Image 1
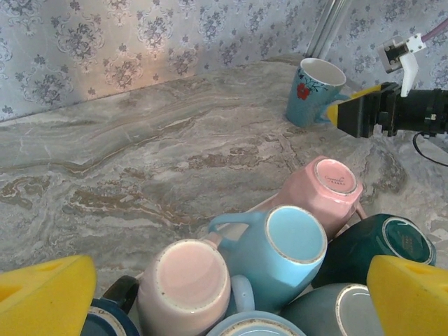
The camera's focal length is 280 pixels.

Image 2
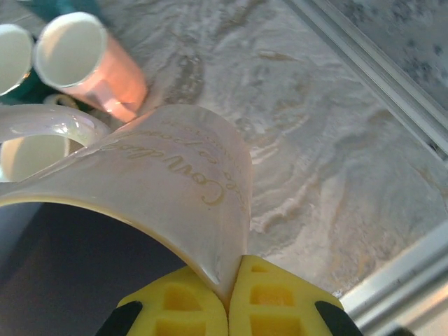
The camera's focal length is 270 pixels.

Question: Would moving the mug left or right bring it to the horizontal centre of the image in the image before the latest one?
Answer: left

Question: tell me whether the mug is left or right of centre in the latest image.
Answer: left

